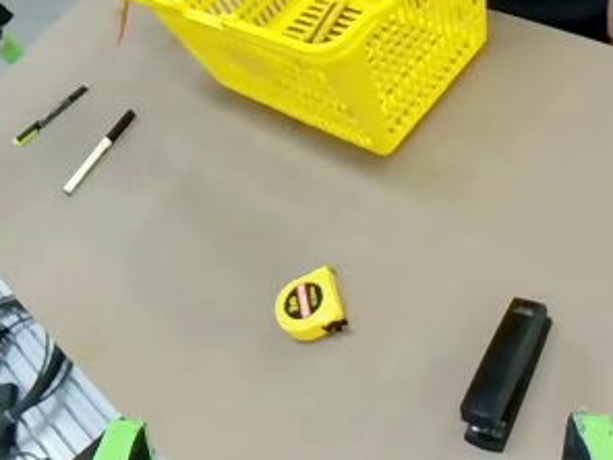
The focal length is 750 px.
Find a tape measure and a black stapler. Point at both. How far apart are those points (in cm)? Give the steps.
Tape measure: at (309, 309), depth ≈ 65.9 cm
Black stapler: at (493, 398), depth ≈ 54.0 cm
Offset in the image plane ≈ 15.2 cm
Depth offset = 65.9 - 54.0 = 11.9 cm
Total distance = √(offset in the image plane² + depth offset²) = √(15.2² + 11.9²) = 19.3 cm
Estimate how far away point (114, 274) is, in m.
0.793
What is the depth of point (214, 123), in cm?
88.7
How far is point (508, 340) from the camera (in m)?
0.564
